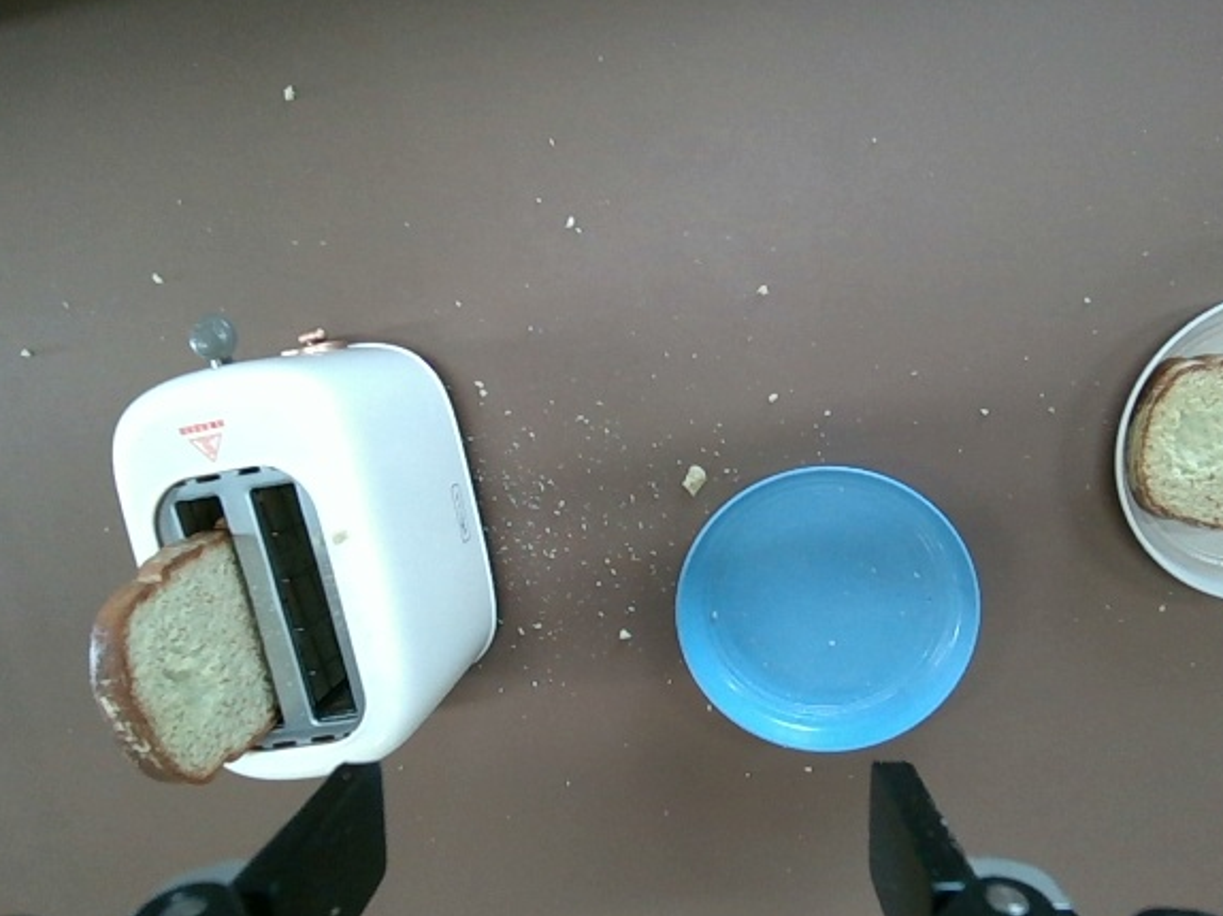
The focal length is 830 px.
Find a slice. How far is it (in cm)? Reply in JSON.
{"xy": [175, 650], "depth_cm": 38.2}
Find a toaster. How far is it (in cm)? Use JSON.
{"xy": [327, 456], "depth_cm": 40.5}
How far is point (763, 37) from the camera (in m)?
0.501
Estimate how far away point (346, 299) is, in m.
0.550
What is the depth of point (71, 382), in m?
0.576
